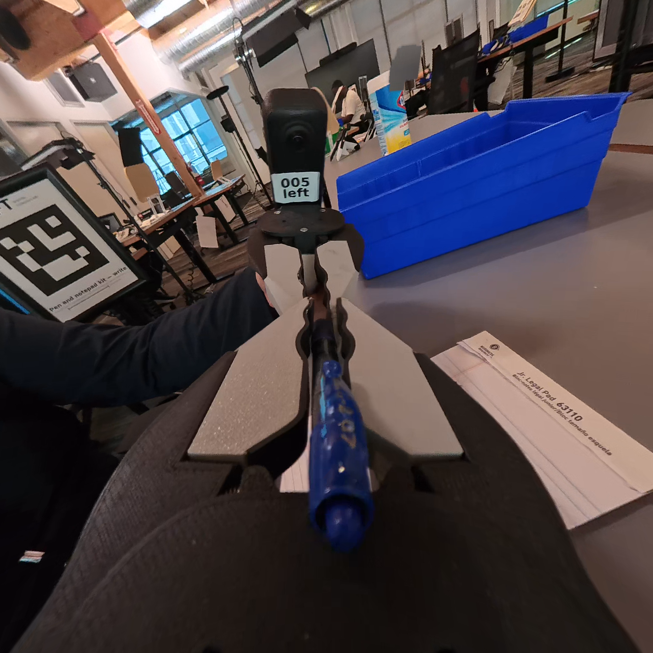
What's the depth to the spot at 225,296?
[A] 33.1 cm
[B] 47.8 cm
[A]

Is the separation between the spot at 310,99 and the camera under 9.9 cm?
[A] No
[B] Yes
[A]

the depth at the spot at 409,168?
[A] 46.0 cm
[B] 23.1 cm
[A]

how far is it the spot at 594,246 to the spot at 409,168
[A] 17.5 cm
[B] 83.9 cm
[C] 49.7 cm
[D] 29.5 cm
[D]

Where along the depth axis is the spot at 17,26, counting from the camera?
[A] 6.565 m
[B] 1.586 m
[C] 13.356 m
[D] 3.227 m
[D]

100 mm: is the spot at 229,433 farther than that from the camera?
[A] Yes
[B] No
[B]

